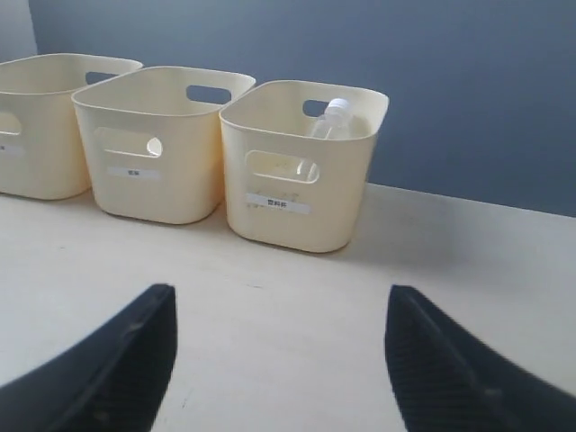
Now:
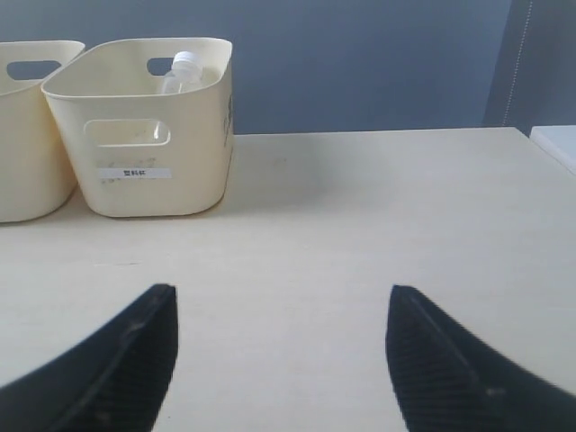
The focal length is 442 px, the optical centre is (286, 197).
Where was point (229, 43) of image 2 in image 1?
[386, 97]
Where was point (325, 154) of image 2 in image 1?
[459, 222]
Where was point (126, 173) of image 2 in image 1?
[270, 202]
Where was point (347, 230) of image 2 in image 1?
[475, 310]
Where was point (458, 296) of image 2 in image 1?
out of view
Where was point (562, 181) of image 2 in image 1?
out of view
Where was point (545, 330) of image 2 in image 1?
out of view
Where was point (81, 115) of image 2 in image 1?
[246, 144]
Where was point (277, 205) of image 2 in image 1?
[402, 264]
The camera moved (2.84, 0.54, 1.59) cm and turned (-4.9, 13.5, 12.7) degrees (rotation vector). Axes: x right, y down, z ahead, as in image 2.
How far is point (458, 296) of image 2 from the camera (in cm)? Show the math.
In image 1: out of view, so can't triangulate
Depth: about 37.3 cm
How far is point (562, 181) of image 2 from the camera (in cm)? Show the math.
In image 1: out of view, so can't triangulate
Depth: about 53.1 cm
